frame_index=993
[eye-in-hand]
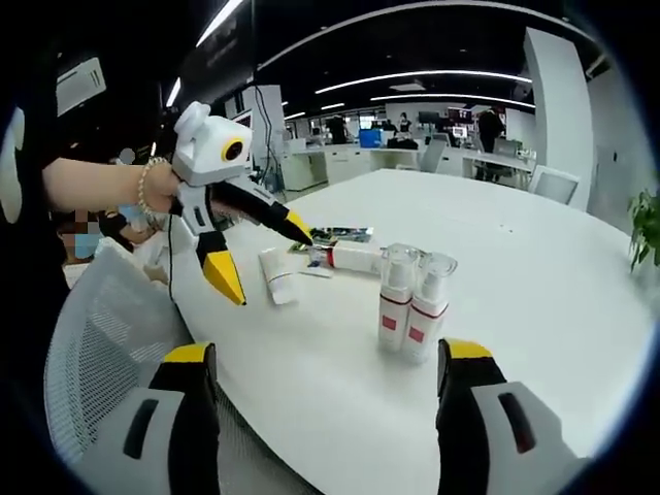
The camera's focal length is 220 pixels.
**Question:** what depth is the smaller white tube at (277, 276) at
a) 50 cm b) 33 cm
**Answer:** b

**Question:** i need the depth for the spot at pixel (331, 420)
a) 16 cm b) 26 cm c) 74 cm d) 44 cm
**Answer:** a

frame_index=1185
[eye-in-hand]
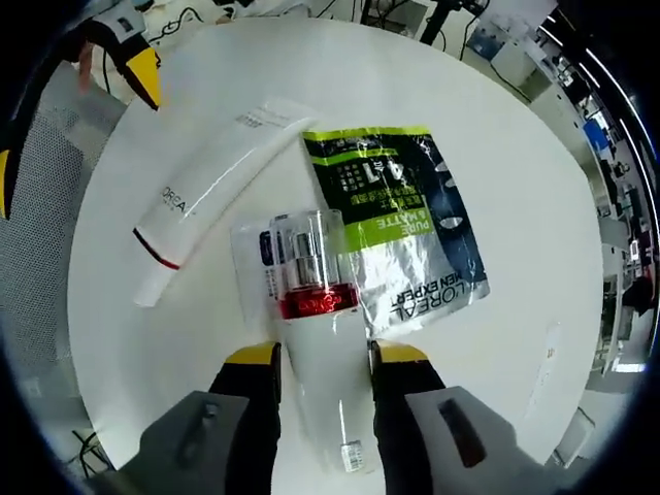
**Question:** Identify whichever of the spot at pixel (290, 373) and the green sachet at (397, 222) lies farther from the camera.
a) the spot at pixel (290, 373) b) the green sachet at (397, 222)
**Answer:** b

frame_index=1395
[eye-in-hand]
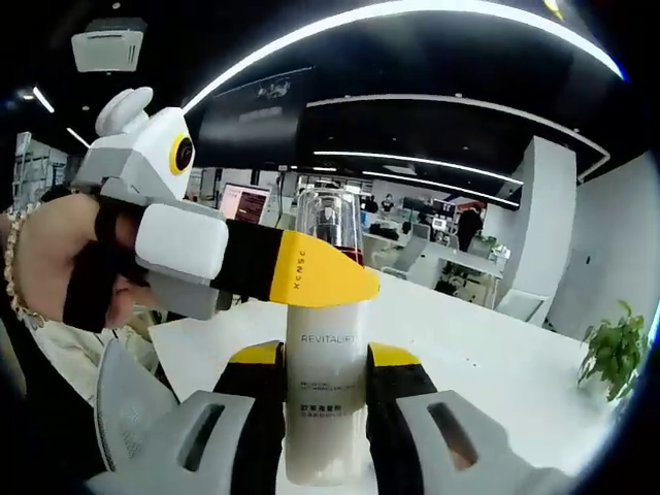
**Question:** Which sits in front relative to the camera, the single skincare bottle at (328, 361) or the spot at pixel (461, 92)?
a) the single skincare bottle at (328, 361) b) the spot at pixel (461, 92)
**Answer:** a

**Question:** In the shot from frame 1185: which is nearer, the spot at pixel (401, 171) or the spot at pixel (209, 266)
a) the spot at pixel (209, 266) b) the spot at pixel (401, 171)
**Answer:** a

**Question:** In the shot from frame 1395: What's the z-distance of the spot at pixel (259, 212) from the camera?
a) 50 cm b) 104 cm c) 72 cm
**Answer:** c

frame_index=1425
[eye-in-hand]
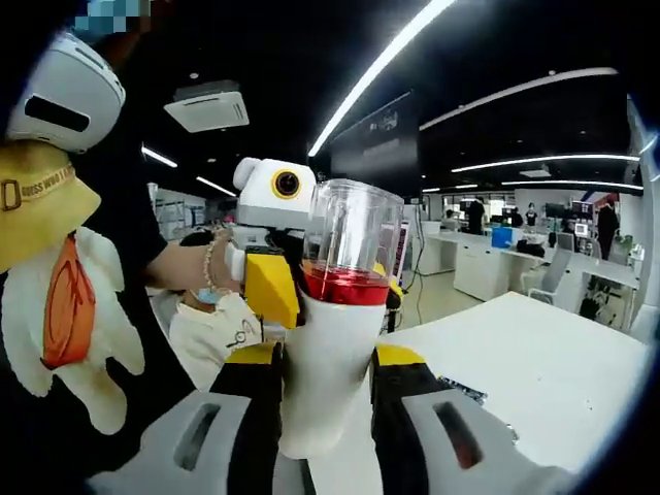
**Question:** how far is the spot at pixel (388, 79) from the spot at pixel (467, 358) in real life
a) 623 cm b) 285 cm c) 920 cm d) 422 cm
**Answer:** b

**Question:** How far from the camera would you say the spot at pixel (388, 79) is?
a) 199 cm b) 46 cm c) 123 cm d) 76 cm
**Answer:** a

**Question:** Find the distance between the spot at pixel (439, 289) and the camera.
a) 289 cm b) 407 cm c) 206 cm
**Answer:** a

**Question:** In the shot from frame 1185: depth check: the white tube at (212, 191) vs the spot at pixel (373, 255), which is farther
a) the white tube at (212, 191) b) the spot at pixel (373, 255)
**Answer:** b

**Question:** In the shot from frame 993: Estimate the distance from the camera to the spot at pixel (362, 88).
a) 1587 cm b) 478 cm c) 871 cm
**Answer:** b

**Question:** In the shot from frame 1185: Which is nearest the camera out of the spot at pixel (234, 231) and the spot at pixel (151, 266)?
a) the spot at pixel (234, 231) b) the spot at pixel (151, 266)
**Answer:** b

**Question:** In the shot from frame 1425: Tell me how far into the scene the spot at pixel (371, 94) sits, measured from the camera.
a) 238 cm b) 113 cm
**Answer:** a

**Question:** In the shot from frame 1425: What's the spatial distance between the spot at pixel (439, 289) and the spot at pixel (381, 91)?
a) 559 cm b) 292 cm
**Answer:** b

